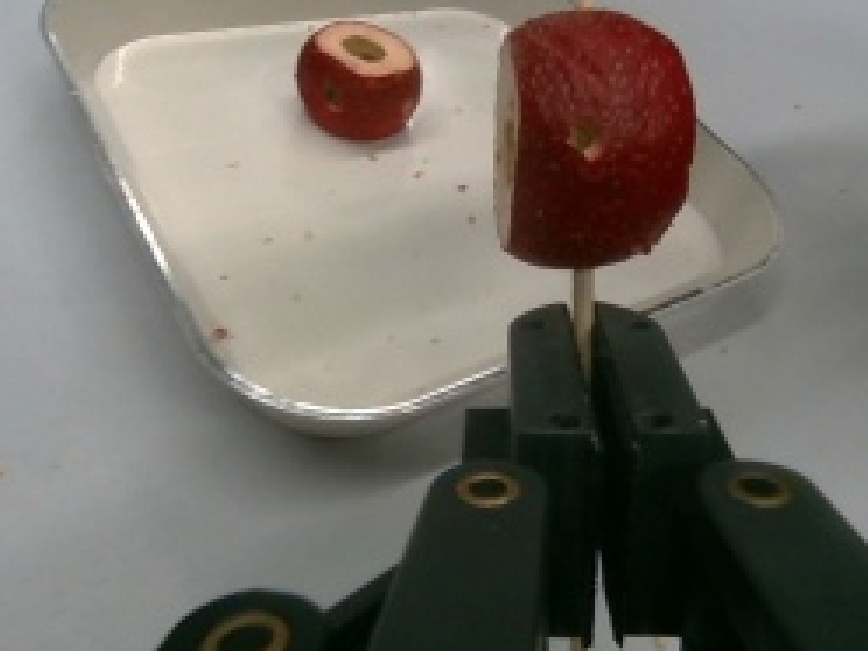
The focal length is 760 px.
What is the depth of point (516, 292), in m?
0.18
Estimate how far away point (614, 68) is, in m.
0.08
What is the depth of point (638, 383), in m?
0.08
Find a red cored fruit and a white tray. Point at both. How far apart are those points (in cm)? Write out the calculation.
Red cored fruit: at (358, 75), depth ~ 18.3 cm
White tray: at (348, 285), depth ~ 16.7 cm
Offset across the image ~ 5.2 cm
Depth offset = 18.3 - 16.7 = 1.6 cm
Total distance = sqrt(offset across the image**2 + depth offset**2) = sqrt(5.2**2 + 1.6**2) = 5.4 cm
